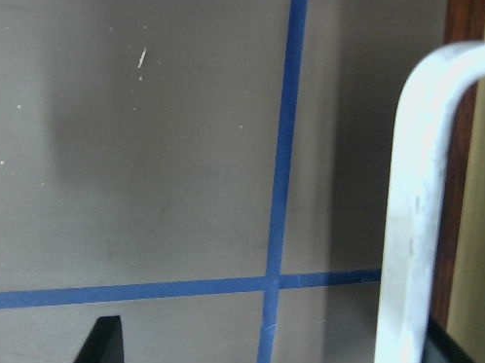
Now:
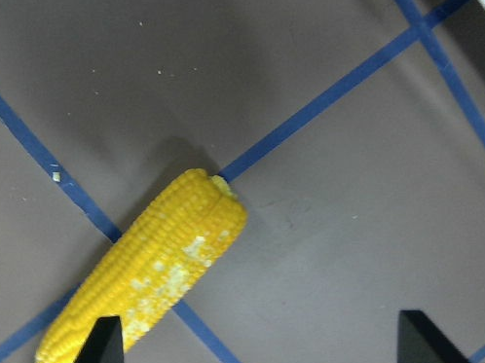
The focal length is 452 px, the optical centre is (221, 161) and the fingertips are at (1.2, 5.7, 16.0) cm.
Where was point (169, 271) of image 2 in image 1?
out of view
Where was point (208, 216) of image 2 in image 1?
out of view
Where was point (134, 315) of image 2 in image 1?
out of view
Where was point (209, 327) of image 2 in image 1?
out of view
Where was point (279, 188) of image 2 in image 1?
[39, 345]
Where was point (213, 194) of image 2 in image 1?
out of view
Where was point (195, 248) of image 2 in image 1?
out of view
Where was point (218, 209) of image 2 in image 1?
out of view
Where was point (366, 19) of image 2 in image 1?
[233, 246]
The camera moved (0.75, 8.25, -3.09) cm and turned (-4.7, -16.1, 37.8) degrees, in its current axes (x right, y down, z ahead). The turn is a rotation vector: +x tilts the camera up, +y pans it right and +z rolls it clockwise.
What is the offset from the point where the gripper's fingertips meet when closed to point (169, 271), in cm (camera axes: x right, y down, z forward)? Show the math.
Same point in image 1: out of view, so can't triangulate
Estimated depth ≈ 25.4 cm
Right of the camera = (x − centre x) × depth / focal length = (169 − 221) × 25.4 / 452 = -2.9 cm
Down from the camera = (y − centre y) × depth / focal length = (271 − 161) × 25.4 / 452 = 6.2 cm
From the fingertips = (right, down, depth) − fingertips = (-2.9, 6.2, 25.4) − (1.2, 5.7, 16.0) = (-4.1, 0.5, 9.4) cm
Between the fingers? no
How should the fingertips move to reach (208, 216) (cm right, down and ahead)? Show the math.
Same point in image 1: out of view, so can't triangulate
Estimated depth ≈ 25.3 cm
Right of the camera = (x − centre x) × depth / focal length = (208 − 221) × 25.3 / 452 = -0.7 cm
Down from the camera = (y − centre y) × depth / focal length = (216 − 161) × 25.3 / 452 = 3.1 cm
From the fingertips = (right, down, depth) − fingertips = (-0.7, 3.1, 25.3) − (1.2, 5.7, 16.0) = (-1.9, -2.6, 9.3) cm
Between the fingers? no
